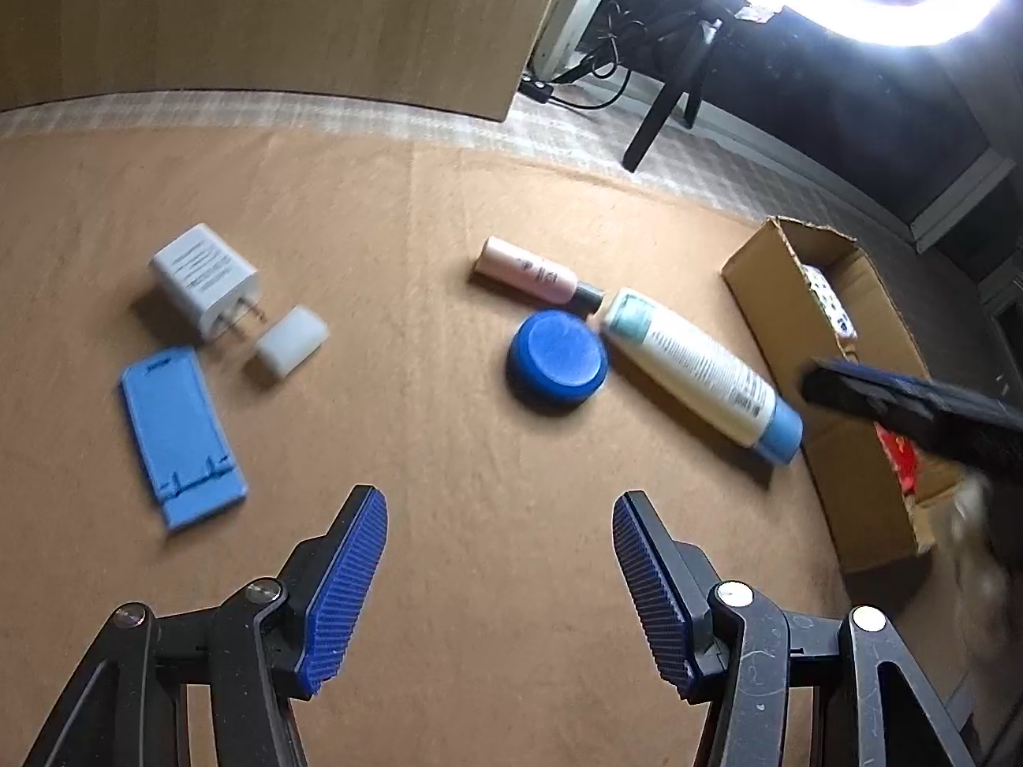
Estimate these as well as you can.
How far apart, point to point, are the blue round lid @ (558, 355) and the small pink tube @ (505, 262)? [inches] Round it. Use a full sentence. The 3D distance between the blue round lid @ (558, 355) and the small pink tube @ (505, 262) comes to 2 in.
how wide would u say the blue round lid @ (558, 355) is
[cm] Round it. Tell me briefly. In reality, the blue round lid @ (558, 355) is 5 cm wide.
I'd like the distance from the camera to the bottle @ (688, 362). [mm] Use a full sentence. Looking through the camera, the bottle @ (688, 362) is about 247 mm away.
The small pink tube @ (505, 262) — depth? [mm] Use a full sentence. Along the camera's viewing axis, the small pink tube @ (505, 262) is 247 mm out.
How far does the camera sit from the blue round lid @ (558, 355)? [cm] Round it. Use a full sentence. The blue round lid @ (558, 355) lies at roughly 23 cm from the camera.
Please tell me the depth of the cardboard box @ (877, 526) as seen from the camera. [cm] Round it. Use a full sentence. The estimated depth of the cardboard box @ (877, 526) from the camera is 22 cm.
